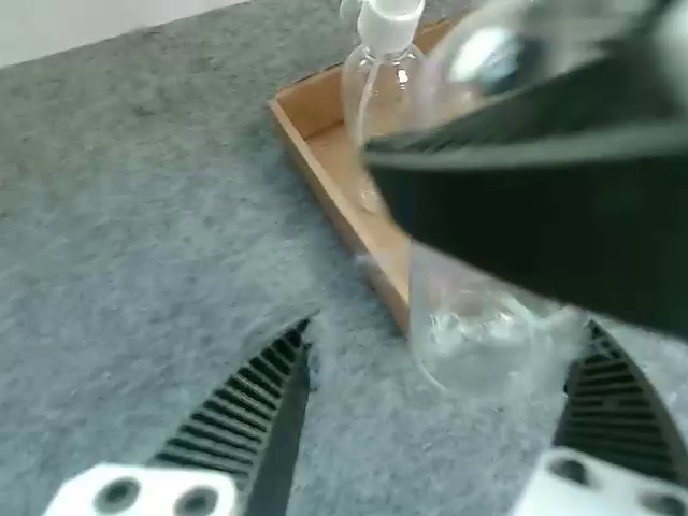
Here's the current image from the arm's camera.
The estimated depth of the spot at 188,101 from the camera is 35 cm.
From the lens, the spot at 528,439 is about 22 cm away.
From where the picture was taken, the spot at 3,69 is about 39 cm away.
